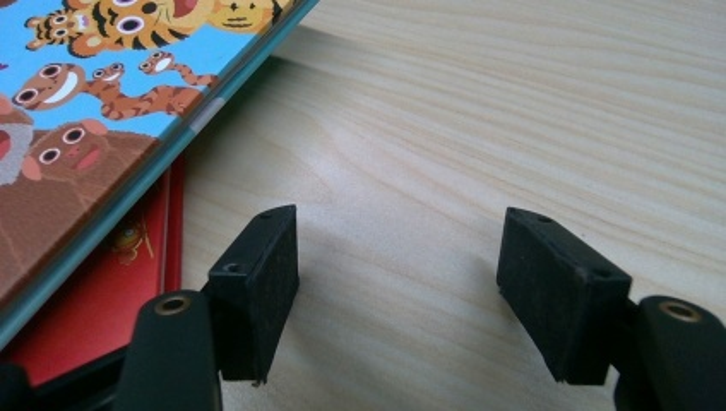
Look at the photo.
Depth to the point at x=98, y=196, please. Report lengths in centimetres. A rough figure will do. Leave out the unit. 8
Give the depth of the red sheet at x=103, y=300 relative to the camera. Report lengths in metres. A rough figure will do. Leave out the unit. 0.09
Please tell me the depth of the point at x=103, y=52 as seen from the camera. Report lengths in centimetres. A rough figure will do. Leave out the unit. 11
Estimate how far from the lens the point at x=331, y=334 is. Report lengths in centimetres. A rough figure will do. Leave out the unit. 10
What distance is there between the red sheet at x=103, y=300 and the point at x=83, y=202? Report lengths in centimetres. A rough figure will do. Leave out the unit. 3
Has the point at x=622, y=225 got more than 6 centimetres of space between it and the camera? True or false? true
